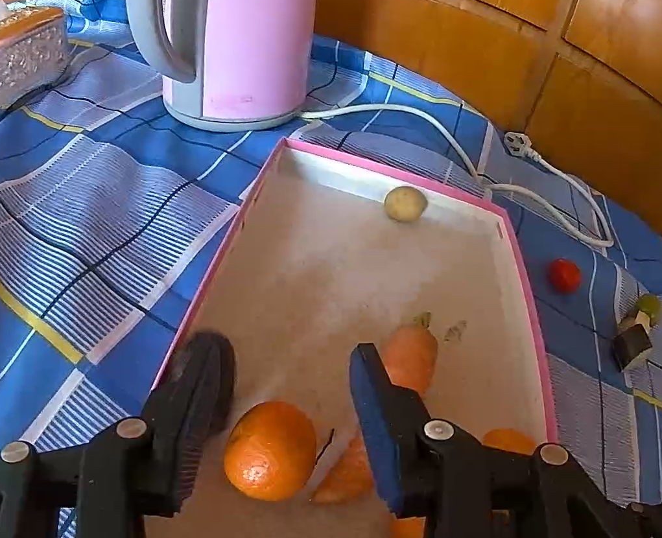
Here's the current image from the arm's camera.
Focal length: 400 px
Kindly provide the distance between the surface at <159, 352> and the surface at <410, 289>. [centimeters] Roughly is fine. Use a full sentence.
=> Taking depth into account, the surface at <159, 352> and the surface at <410, 289> are 15 cm apart.
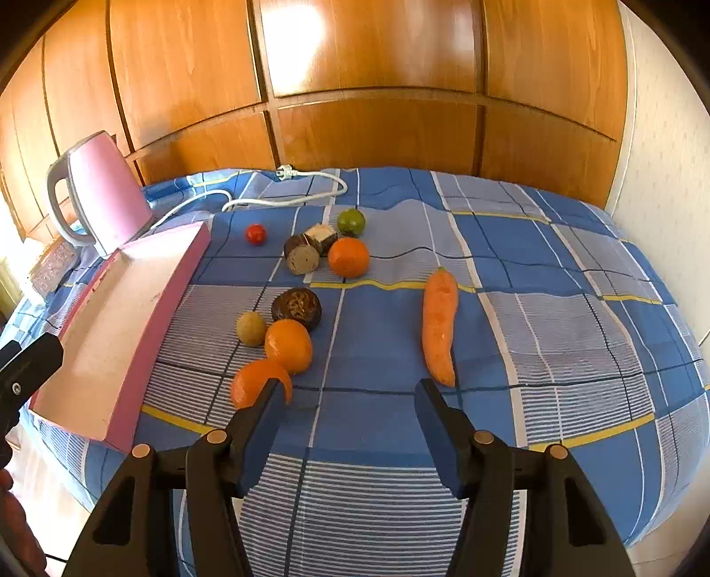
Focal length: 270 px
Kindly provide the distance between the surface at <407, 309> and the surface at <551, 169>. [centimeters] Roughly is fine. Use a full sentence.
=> Taking depth into account, the surface at <407, 309> and the surface at <551, 169> are 50 cm apart.
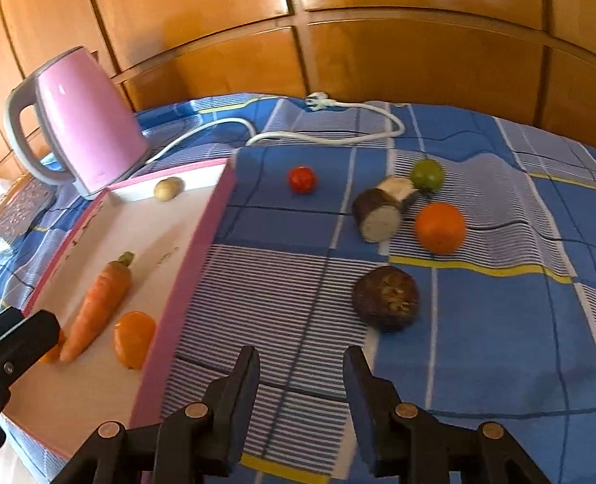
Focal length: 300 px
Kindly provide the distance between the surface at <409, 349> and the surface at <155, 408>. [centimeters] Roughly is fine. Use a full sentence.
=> Taking depth into account, the surface at <409, 349> and the surface at <155, 408> are 16 cm apart.
